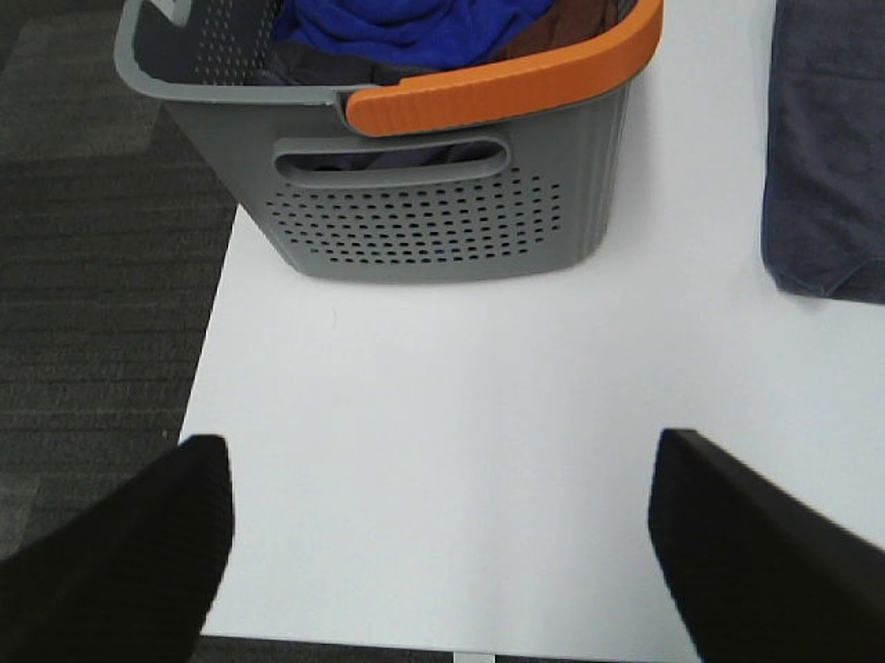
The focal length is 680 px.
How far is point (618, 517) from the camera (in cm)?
37.9
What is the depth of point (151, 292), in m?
1.413
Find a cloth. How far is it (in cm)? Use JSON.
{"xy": [422, 33], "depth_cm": 52.8}
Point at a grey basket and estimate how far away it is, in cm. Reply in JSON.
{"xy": [520, 210], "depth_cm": 38.5}
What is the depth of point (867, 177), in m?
0.456
